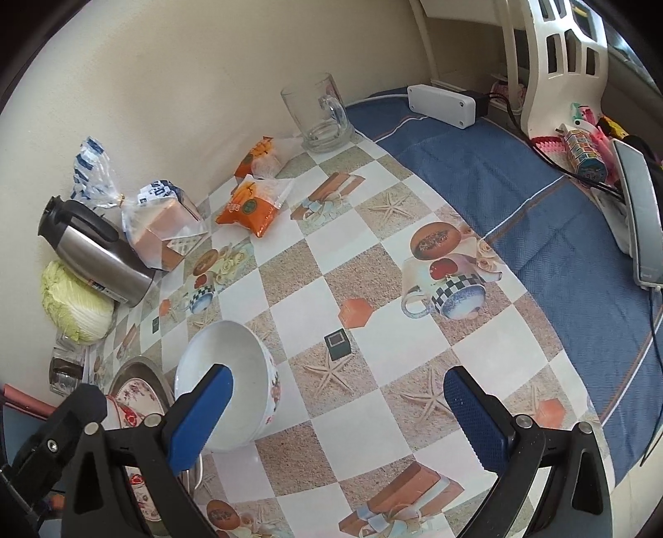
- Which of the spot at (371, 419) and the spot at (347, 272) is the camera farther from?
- My answer is the spot at (347, 272).
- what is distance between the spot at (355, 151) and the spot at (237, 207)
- roughly 0.184 m
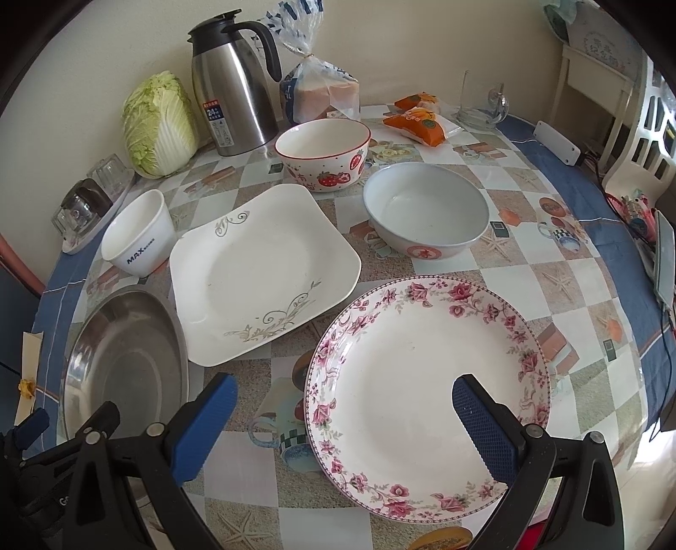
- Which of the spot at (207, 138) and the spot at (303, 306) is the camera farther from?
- My answer is the spot at (207, 138).
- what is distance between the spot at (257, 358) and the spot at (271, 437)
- roughly 0.066 m
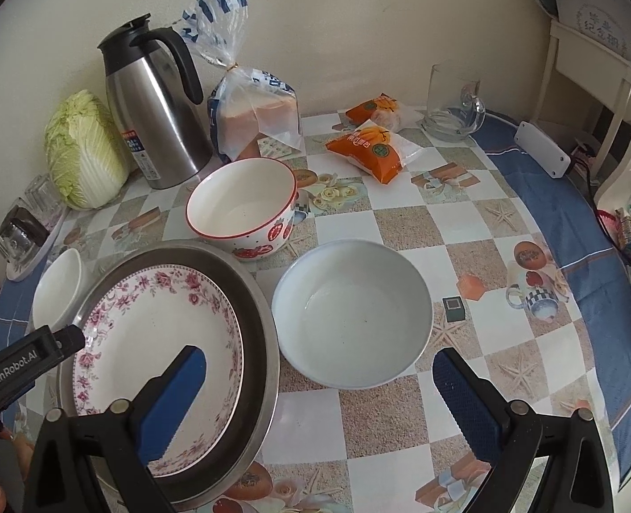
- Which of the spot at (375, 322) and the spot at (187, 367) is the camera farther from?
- My answer is the spot at (375, 322).
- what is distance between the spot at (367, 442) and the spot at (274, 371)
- roughly 0.098 m
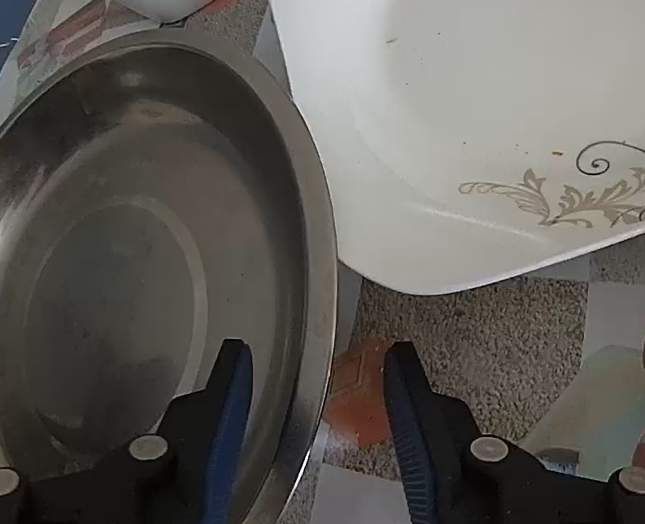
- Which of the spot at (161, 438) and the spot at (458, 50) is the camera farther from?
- My answer is the spot at (458, 50).
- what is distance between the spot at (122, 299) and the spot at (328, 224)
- roughly 0.105 m
